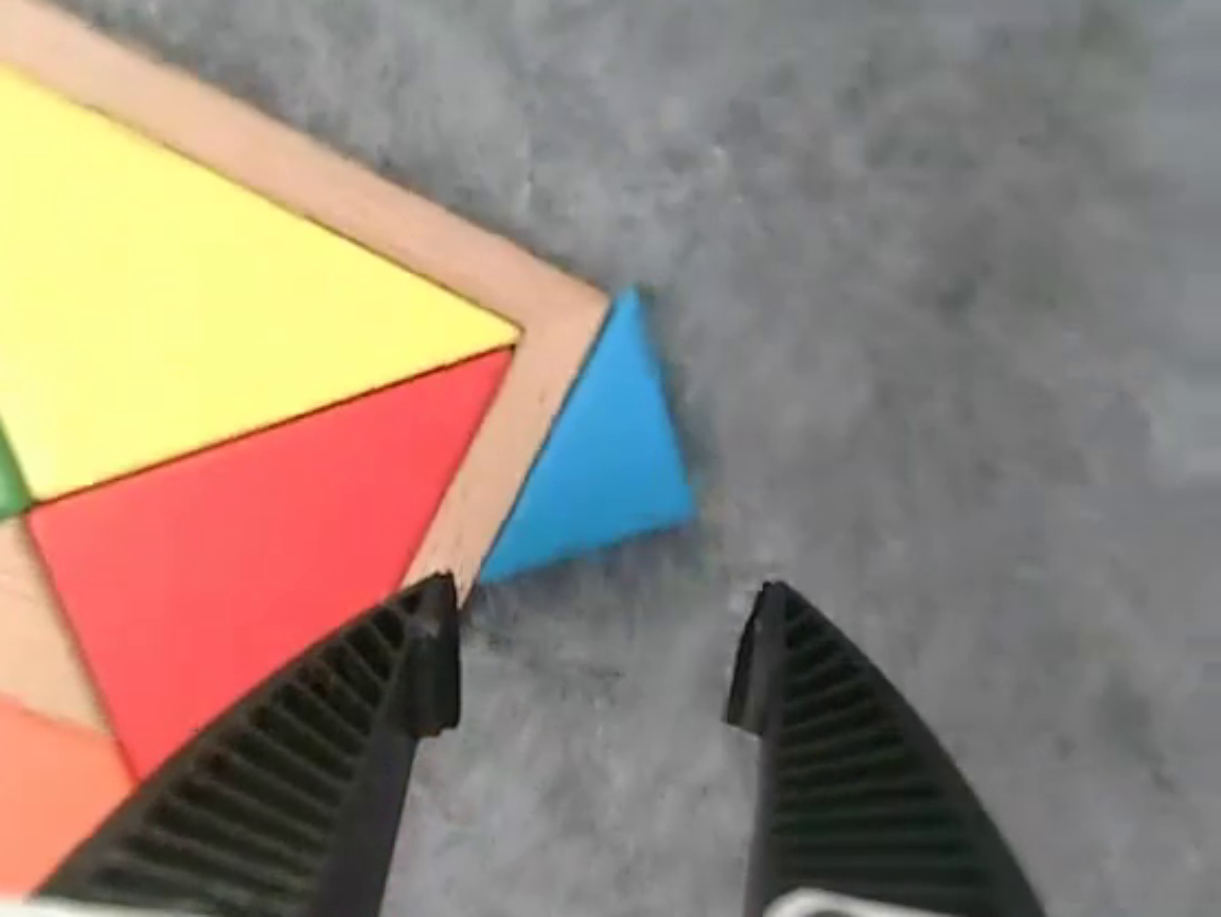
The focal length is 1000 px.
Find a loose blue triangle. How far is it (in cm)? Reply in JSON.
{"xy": [593, 450], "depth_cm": 15.1}
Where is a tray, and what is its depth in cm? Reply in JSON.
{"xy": [252, 162], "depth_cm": 14.0}
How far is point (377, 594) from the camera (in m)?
0.15
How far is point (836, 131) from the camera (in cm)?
15.6
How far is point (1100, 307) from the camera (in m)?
0.17
